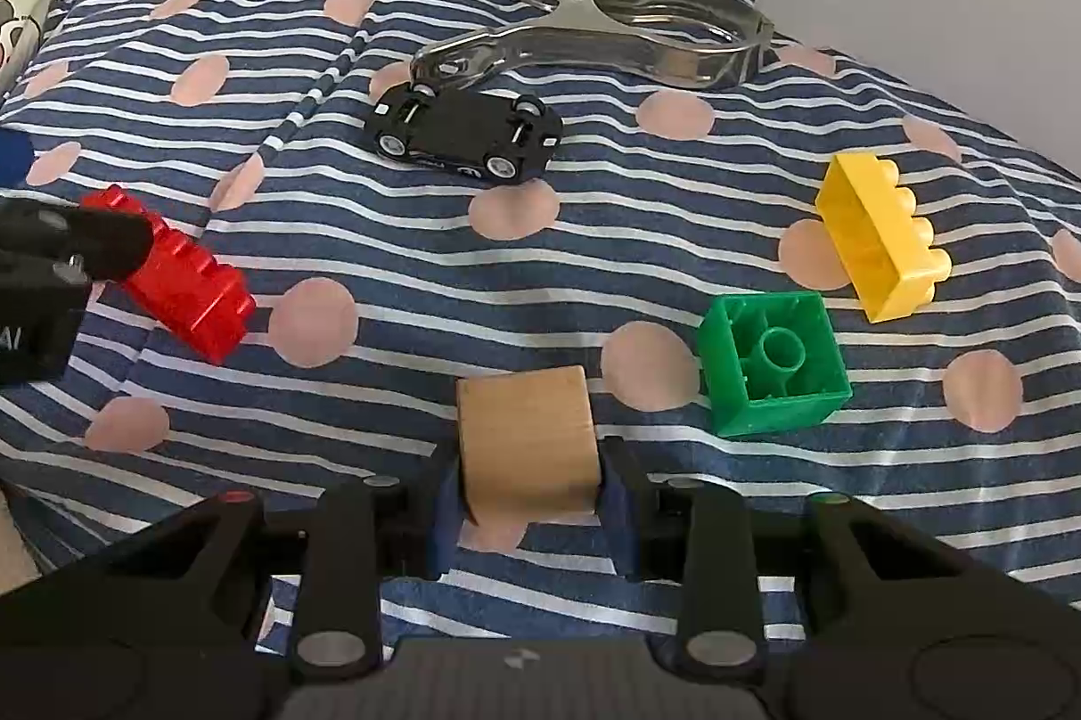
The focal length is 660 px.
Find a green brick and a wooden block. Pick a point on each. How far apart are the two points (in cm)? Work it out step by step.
Green brick: at (771, 364), depth: about 14.7 cm
Wooden block: at (528, 453), depth: about 12.6 cm
Gap in the image plane: about 5.9 cm
Depth gap = 14.7 - 12.6 = 2.1 cm
Straight-line distance = sqrt(gap in the image plane^2 + depth gap^2) = sqrt(5.9^2 + 2.1^2) = 6.3 cm
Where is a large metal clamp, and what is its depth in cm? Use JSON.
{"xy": [612, 33], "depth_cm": 22.1}
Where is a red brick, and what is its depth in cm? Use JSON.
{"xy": [183, 283], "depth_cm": 16.1}
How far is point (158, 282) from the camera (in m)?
0.16
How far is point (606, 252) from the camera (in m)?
0.18
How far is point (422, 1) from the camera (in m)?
0.25
